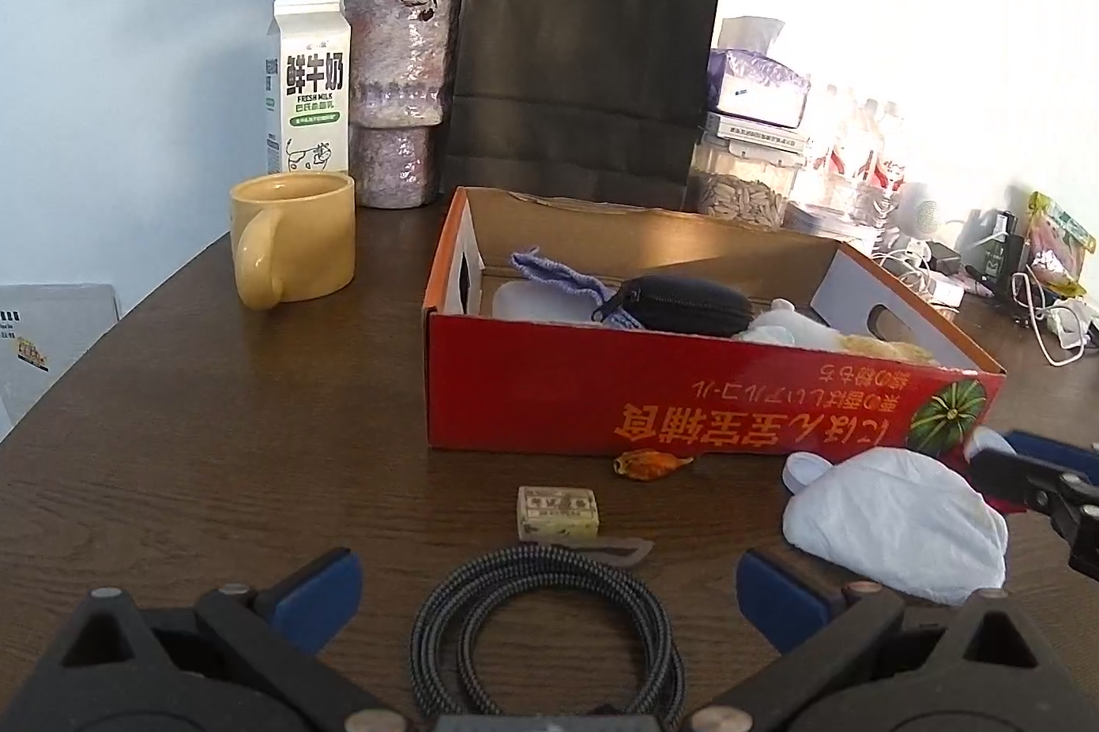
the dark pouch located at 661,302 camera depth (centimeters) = 30
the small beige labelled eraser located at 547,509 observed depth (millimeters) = 233
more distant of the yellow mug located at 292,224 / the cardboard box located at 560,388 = yellow mug
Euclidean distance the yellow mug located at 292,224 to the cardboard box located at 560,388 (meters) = 0.23
